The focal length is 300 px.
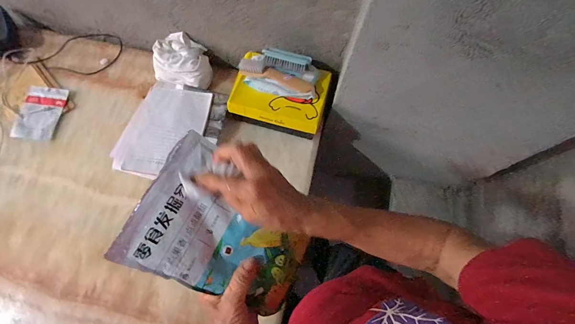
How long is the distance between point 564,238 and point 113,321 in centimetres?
134.0

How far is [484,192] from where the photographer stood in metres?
1.04

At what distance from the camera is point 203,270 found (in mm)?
351

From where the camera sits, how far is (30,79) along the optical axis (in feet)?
2.97

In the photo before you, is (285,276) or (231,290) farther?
(285,276)

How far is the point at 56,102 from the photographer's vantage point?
34.79 inches

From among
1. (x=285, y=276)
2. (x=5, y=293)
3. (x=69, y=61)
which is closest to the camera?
(x=285, y=276)

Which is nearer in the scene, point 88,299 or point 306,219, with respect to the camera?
point 306,219

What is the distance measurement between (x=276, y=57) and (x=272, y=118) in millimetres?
160

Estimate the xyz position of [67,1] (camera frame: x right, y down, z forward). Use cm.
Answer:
(-62.9, -45.9, 86.3)

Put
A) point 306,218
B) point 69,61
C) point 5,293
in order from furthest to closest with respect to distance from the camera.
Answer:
1. point 69,61
2. point 5,293
3. point 306,218

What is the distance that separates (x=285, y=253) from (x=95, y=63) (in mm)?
948

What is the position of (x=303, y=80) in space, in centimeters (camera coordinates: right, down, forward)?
(4.4, -22.1, 82.1)

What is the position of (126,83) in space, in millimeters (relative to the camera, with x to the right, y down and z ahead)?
(-497, -243, 934)

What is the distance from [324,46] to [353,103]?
0.17 m

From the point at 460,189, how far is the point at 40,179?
131.8cm

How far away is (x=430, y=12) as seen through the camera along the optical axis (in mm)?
509

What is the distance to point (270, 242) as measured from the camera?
14.87 inches

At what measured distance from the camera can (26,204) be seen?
78.6 centimetres

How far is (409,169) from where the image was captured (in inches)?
44.51

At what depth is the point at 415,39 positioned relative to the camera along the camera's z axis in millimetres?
578

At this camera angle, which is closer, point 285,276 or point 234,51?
point 285,276

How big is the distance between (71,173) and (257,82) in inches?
22.05
